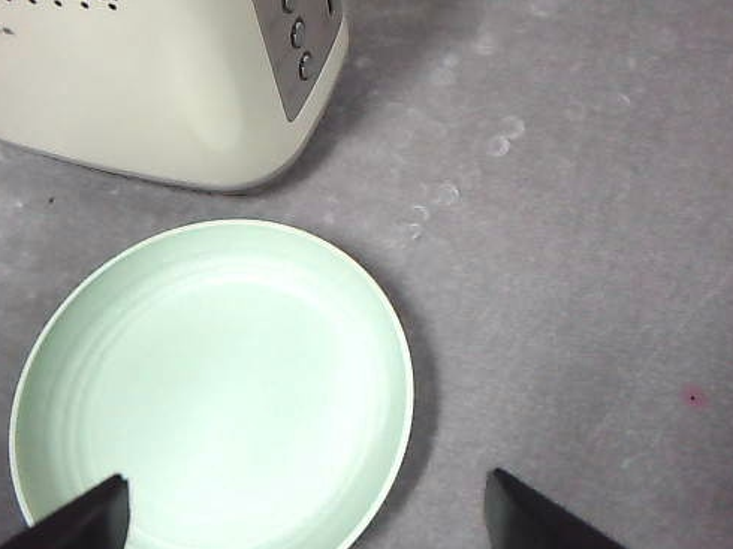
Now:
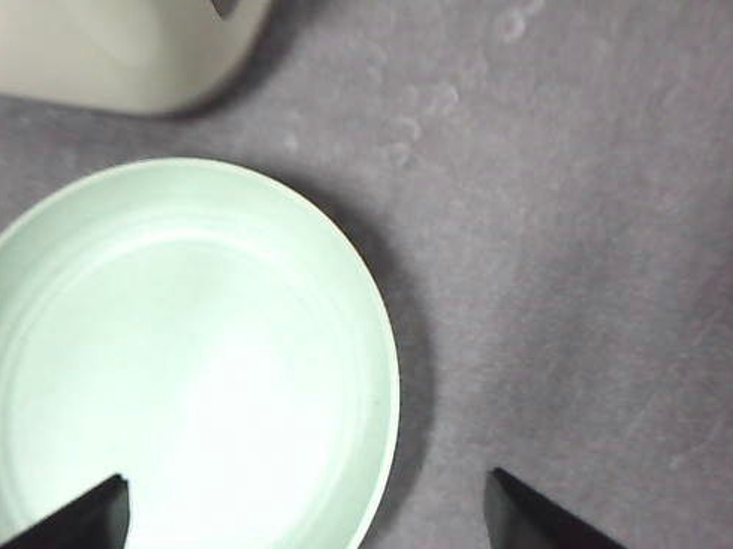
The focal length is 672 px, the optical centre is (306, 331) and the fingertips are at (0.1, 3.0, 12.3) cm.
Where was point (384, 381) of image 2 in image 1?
[400, 393]
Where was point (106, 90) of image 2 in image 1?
[191, 168]
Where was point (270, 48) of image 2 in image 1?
[314, 151]
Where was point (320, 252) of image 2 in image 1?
[354, 292]
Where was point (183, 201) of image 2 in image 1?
[243, 253]
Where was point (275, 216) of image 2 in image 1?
[319, 265]
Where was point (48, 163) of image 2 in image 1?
[131, 225]
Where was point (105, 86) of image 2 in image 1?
[190, 164]
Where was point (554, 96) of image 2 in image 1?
[530, 196]
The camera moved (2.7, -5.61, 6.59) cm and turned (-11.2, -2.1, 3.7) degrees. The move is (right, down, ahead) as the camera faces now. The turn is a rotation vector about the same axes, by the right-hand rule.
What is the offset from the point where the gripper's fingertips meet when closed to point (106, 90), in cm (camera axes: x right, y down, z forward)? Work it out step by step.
In image 1: (191, 168)
Lens distortion: small
Without the rotation = (191, 168) rotated by (11.2, 2.1, -3.7) degrees = (194, 29)
Parallax in x = 194 - 106 = 88 px
Pixels from centre = 194 - 306 = -112 px
Depth = (focal length * move right - pixels from centre * move ahead) / parallax = (672 * 2.7 - (-112) * 6.59) / 88 = (1814.4 - (-738.08)) / 88 = 2552.48 / 88 = 29.0 cm
Right of the camera ~ -8.5 cm
Down from the camera ~ -10.3 cm
Offset = (right, down, depth) - fingertips = (-8.5, -10.3, 29.0) - (0.1, 3.0, 12.3) = (-8.6, -13.3, 16.7) cm
Would the fingertips close on that exact spot? no
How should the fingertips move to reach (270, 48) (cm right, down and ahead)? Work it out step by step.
In image 1: (314, 151)
Lens distortion: small
Without the rotation = (314, 151) rotated by (11.2, 2.1, -3.7) degrees = (323, -1)
Parallax in x = 323 - 270 = 53 px
Pixels from centre = 323 - 306 = 17 px
Depth = (focal length * move right - pixels from centre * move ahead) / parallax = (672 * 2.7 - 17 * 6.59) / 53 = (1814.4 - 112.03) / 53 = 1702.37 / 53 = 32.1 cm
Right of the camera = (x - centre x) * depth / focal length = (270 - 306) * 32.1 / 672 = -1.7 cm
Down from the camera = (y - centre y) * depth / focal length = (48 - 331) * 32.1 / 672 = -13.5 cm
Offset = (right, down, depth) - fingertips = (-1.7, -13.5, 32.1) - (0.1, 3.0, 12.3) = (-1.8, -16.5, 19.8) cm
Would the fingertips close on that exact spot? no
